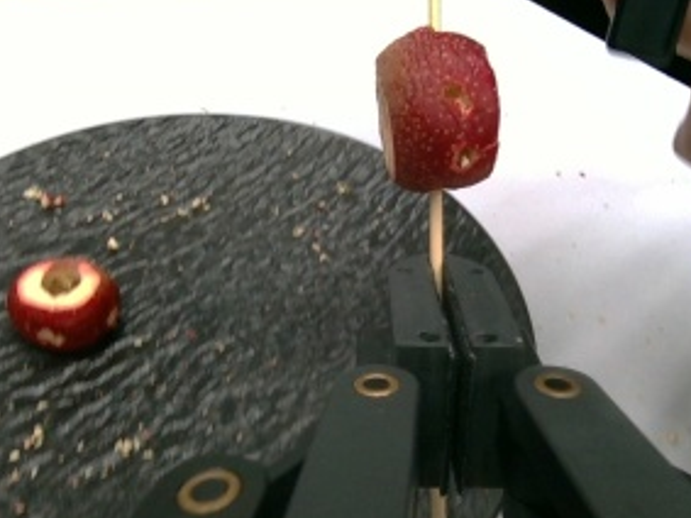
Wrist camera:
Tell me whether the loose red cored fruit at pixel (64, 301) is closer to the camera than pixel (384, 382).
no
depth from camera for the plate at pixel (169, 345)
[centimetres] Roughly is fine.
17
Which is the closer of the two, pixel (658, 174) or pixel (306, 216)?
pixel (306, 216)
